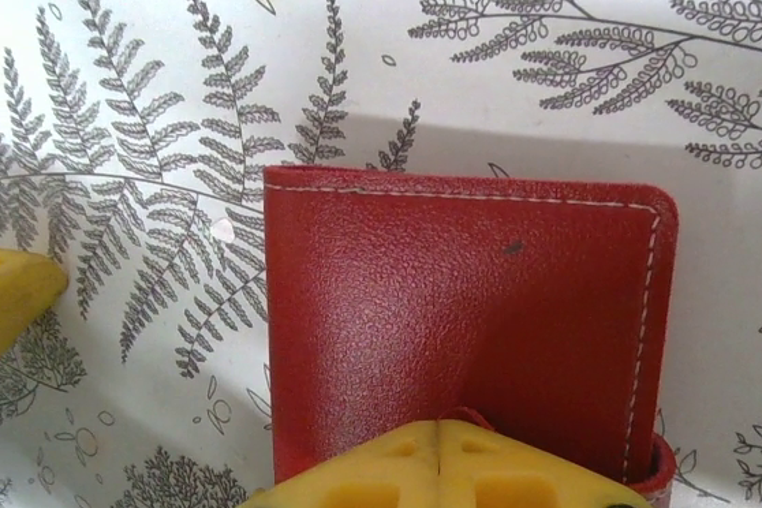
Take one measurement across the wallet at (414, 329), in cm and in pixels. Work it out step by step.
True size ≈ 7.1 cm
Endpoints: (269, 322), (663, 343)
Apparent size = √((663 - 269)² + (343 - 322)²) = 395 px
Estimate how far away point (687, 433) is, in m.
0.10
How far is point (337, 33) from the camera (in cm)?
10.8
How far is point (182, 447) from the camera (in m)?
0.14
